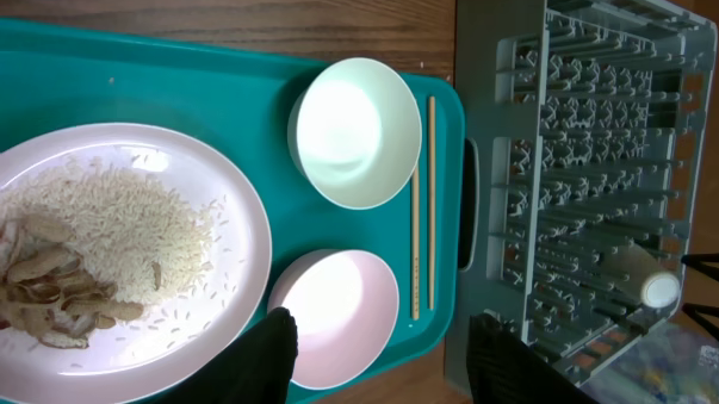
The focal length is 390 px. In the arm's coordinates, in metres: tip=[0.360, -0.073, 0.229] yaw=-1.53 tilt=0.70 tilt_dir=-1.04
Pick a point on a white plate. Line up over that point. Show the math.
White plate: at (136, 361)
Spot straight below the gripper: (192, 197)
Offset right in the image: about -0.043 m
Offset up in the image: about -0.115 m
Image right, in the arm's axes = (cos(yaw), sin(yaw)) = (cos(-1.53), sin(-1.53)) = (0.041, -0.999)
Image up, in the arm's axes = (-sin(yaw), cos(yaw)) = (0.999, 0.041)
Move = offset right * image right + offset up * image up = -0.043 * (0.041, -0.999) + (-0.115) * (0.999, 0.041) = (-0.117, 0.038) m
Goal = tip + move = (0.360, -0.073) + (-0.117, 0.038) = (0.243, -0.035) m
Length of the move = sqrt((-0.117)^2 + 0.038^2) = 0.123 m
Lined up to begin with (within 0.02 m)? 0.123 >= 0.02, so no
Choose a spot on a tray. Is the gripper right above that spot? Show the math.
Tray: at (84, 76)
Spot straight below the gripper: (192, 197)
Offset right in the image: about -0.057 m
Offset up in the image: about 0.080 m
Image right, in the arm's axes = (cos(yaw), sin(yaw)) = (cos(-1.53), sin(-1.53)) = (0.041, -0.999)
Image up, in the arm's axes = (-sin(yaw), cos(yaw)) = (0.999, 0.041)
Move = offset right * image right + offset up * image up = -0.057 * (0.041, -0.999) + 0.080 * (0.999, 0.041) = (0.078, 0.060) m
Goal = tip + move = (0.360, -0.073) + (0.078, 0.060) = (0.438, -0.013) m
Length of the move = sqrt(0.078^2 + 0.060^2) = 0.098 m
Lined up (within 0.02 m)? 0.098 >= 0.02, so no
